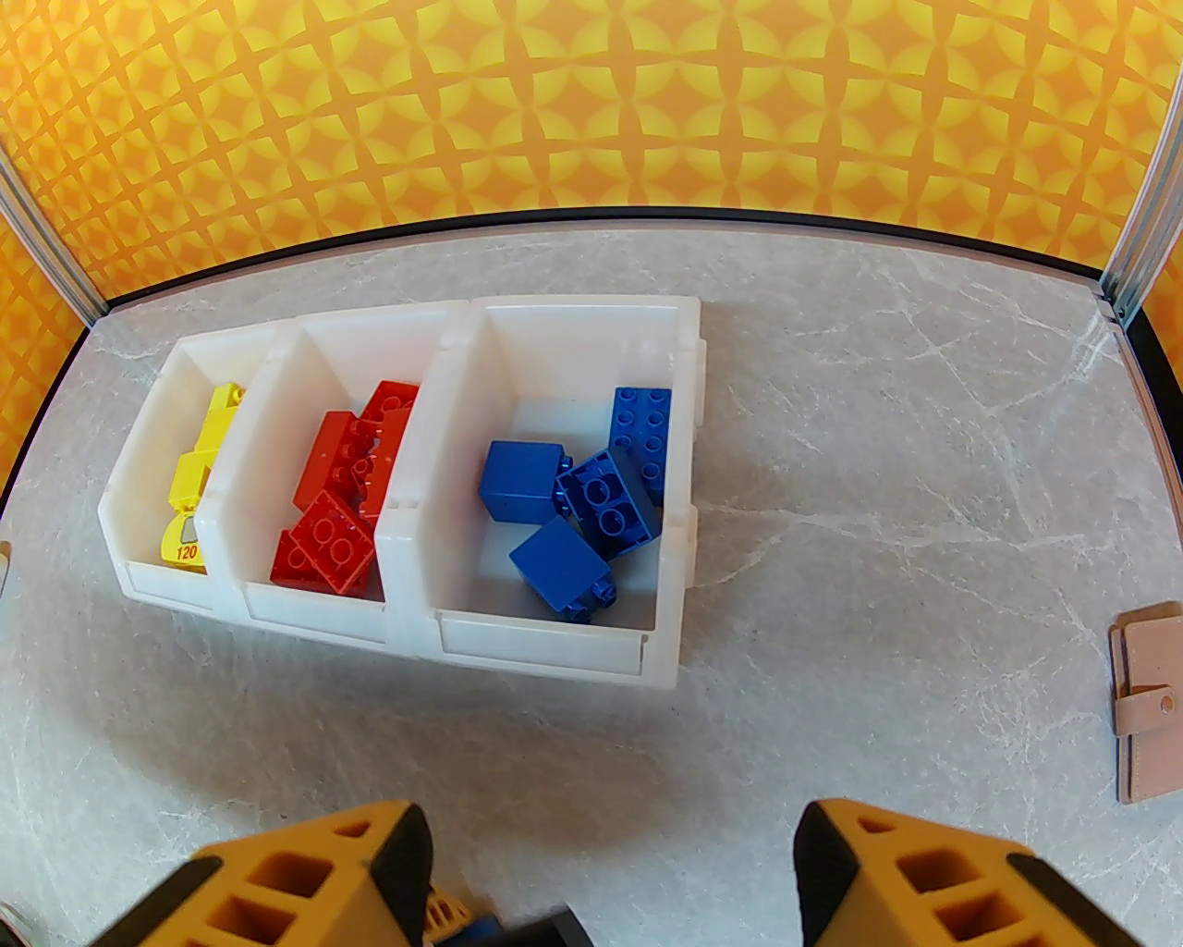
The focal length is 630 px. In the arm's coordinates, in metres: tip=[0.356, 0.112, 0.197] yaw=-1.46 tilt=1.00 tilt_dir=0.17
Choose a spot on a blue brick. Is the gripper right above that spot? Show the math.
Blue brick: at (556, 560)
Spot straight below the gripper: (643, 826)
Gap right in the image ~ -0.035 m
Gap up in the image ~ 0.121 m
Image right, in the arm's axes = (cos(yaw), sin(yaw)) = (cos(-1.46), sin(-1.46)) = (0.111, -0.994)
Image up, in the arm's axes = (-sin(yaw), cos(yaw)) = (0.994, 0.111)
Move = gap right * image right + gap up * image up = -0.035 * (0.111, -0.994) + 0.121 * (0.994, 0.111) = (0.116, 0.048) m
Target = tip + move = (0.356, 0.112) + (0.116, 0.048) = (0.472, 0.160) m
Distance to move = sqrt(0.116**2 + 0.048**2) = 0.126 m
Lined up (within 0.02 m)? 0.126 >= 0.02, so no
